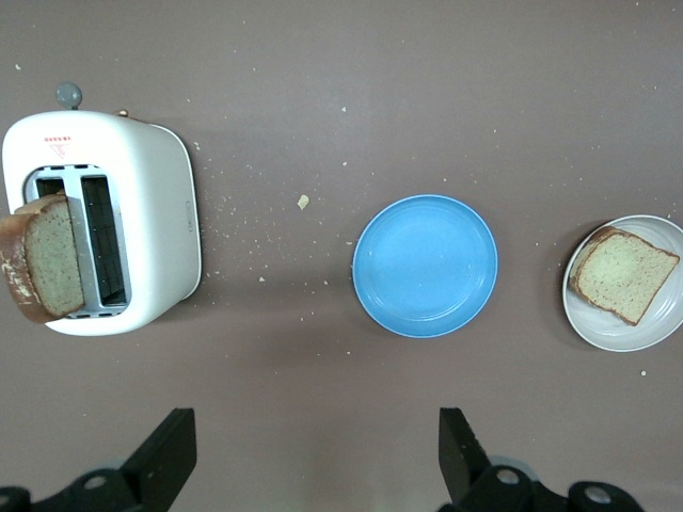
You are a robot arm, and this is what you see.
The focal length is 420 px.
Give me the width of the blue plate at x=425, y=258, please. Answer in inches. I'd say 7.9 inches.
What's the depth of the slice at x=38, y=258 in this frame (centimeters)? Somewhere near 34.7 centimeters.
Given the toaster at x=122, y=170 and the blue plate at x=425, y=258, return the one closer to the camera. The toaster is closest.
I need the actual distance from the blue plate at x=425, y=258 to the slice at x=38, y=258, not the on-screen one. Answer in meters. Around 0.438 meters, point to point.
